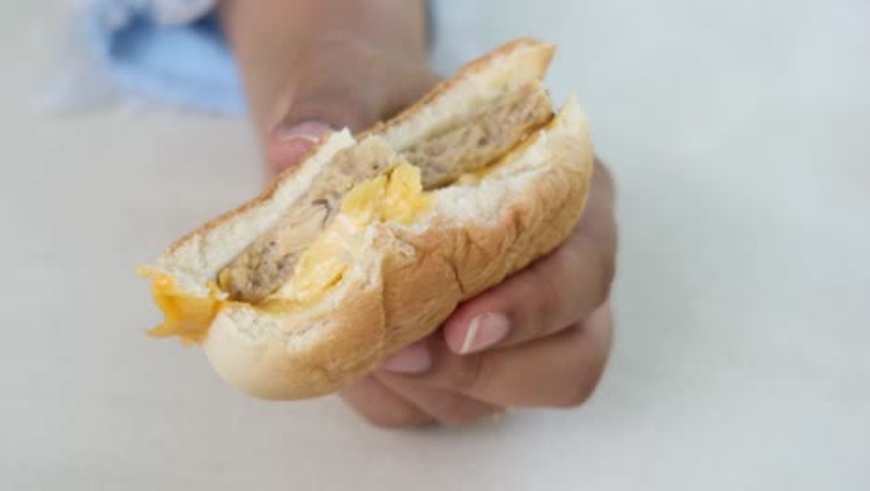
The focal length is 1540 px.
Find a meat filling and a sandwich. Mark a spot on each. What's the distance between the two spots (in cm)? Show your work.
Meat filling: at (378, 162), depth ≈ 32.9 cm
Sandwich: at (382, 233), depth ≈ 30.5 cm
Offset in the image plane ≈ 1.5 cm
Depth offset = 32.9 - 30.5 = 2.4 cm
Straight-line distance = sqrt(offset in the image plane^2 + depth offset^2) = sqrt(1.5^2 + 2.4^2) = 2.8 cm
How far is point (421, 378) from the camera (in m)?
0.386
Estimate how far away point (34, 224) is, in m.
0.467
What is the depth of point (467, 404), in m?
0.399
